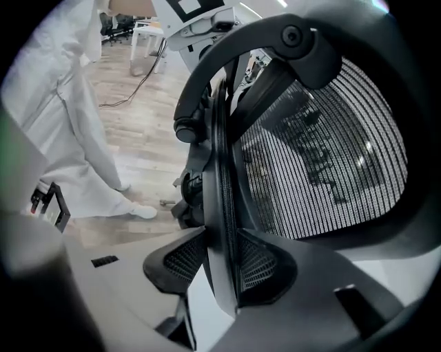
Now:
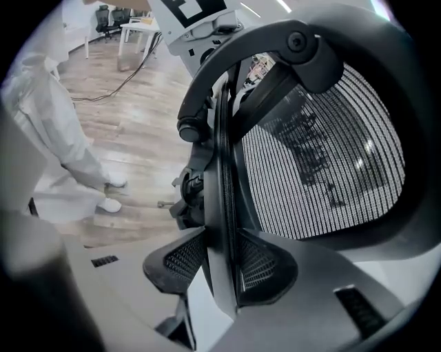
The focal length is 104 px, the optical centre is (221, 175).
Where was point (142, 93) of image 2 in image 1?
[161, 100]
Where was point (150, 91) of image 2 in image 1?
[168, 97]
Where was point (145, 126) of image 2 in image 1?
[171, 134]
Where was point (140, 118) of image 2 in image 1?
[165, 126]
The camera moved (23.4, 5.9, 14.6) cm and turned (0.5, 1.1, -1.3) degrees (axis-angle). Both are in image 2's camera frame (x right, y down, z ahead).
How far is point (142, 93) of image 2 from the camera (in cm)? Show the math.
Match in image 1: (161, 100)
Lens distortion: too large to triangulate
Estimated depth ≈ 95.3 cm
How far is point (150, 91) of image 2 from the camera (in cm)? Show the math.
Match in image 1: (168, 97)
Lens distortion: too large to triangulate
Estimated depth ≈ 102.7 cm
